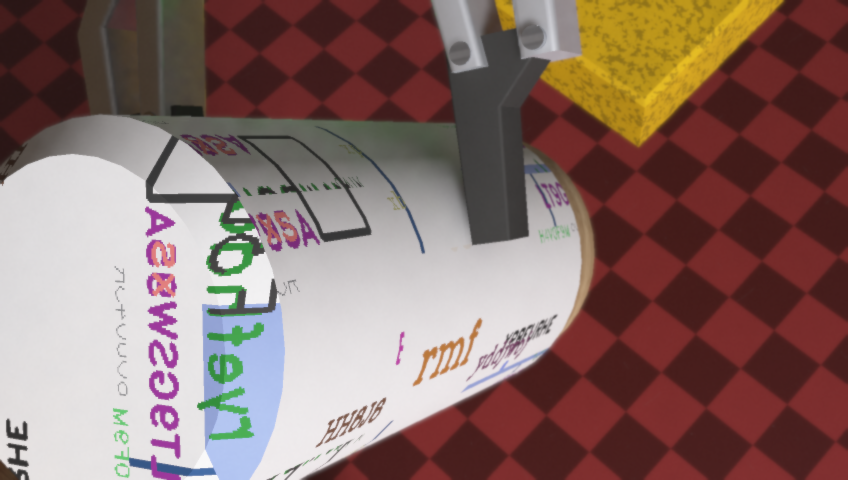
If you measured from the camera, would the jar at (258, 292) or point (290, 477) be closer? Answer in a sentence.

Looking at the jar at (258, 292) and point (290, 477), what sits nearer the lens is the jar at (258, 292).

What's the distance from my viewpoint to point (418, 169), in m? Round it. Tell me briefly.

Point (418, 169) appears at a camera distance of 0.21 metres.

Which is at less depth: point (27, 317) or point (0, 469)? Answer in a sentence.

In the depth comparison of point (27, 317) and point (0, 469), the closer one is point (27, 317).

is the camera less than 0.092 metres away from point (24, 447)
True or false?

false

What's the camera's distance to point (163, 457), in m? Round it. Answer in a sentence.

From the viewpoint of this photo, point (163, 457) is 0.16 metres away.

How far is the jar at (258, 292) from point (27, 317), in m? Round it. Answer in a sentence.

The straight-line distance between the jar at (258, 292) and point (27, 317) is 0.04 metres.

